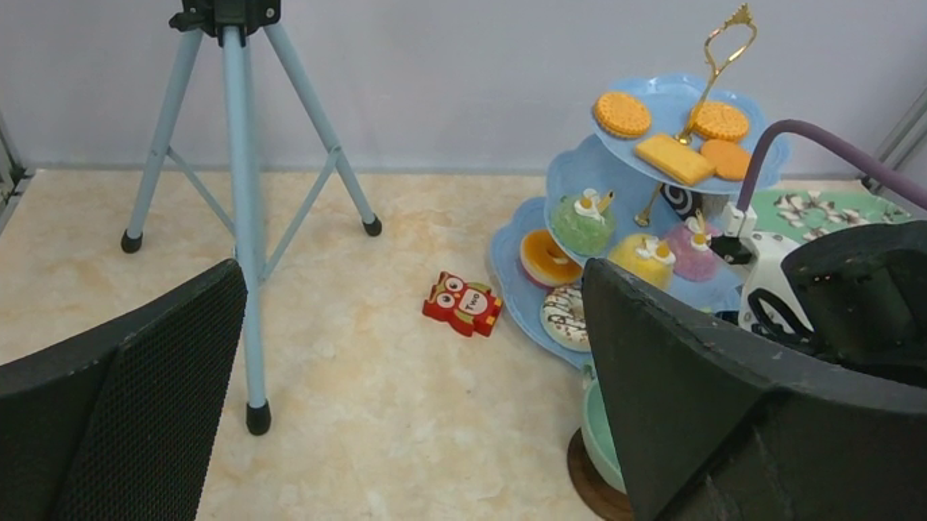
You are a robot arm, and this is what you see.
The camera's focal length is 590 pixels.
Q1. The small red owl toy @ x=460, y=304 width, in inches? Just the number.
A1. 2.7

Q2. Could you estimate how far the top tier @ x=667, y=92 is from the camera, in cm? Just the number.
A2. 51.7

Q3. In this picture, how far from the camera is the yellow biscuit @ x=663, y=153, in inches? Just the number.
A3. 18.0

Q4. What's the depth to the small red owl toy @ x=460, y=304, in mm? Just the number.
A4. 568

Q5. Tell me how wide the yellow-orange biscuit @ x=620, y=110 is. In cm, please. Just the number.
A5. 4.7

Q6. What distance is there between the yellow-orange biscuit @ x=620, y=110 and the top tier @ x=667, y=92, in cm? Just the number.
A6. 6.1

